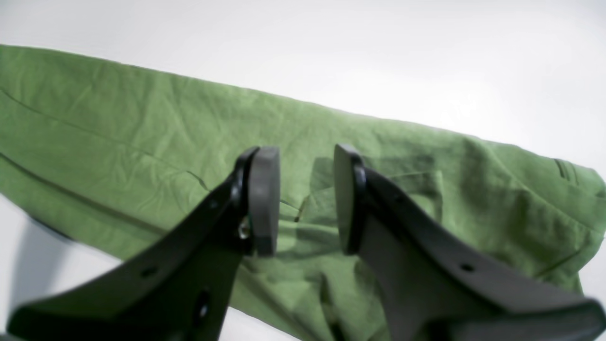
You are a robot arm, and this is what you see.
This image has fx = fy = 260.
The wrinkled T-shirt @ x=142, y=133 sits twenty-four centimetres from the camera.
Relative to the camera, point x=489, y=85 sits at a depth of twenty-two centimetres.
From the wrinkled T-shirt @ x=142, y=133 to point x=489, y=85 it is thirty-one centimetres.
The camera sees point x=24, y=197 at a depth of twenty-four centimetres.
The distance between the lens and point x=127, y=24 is twenty-nine centimetres.
